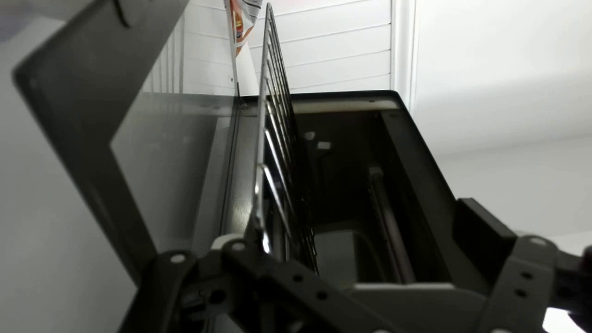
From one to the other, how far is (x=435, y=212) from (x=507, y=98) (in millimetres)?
1159

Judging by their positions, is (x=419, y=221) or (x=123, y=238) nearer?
(x=123, y=238)

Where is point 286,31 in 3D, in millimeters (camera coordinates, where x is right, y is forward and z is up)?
(-38, 1084, 441)

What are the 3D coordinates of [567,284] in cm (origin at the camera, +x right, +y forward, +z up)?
(8.9, 11.2, -3.8)

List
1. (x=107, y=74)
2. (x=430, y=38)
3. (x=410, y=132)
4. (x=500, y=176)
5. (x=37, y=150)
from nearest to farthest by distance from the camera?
(x=107, y=74) < (x=37, y=150) < (x=410, y=132) < (x=430, y=38) < (x=500, y=176)

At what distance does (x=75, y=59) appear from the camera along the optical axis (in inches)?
2.72

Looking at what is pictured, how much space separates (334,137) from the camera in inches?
16.35

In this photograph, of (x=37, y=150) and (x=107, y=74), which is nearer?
(x=107, y=74)

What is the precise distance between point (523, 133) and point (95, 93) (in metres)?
1.519

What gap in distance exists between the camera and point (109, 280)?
0.519 ft

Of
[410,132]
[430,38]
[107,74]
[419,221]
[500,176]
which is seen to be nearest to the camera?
[107,74]

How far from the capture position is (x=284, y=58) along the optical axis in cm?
113.9

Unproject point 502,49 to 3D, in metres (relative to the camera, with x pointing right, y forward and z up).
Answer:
(0.661, 1.099, 0.387)

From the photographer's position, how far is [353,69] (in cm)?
115.3

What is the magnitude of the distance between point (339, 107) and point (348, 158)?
75 mm

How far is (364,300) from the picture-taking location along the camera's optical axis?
0.302ft

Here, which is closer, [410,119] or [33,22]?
[33,22]

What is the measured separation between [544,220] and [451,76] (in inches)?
21.73

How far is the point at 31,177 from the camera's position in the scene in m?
0.125

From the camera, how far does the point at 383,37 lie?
3.540 feet

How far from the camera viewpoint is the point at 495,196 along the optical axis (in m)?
1.181

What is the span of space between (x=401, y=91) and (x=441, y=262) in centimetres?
102.7

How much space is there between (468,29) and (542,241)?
114.1 cm
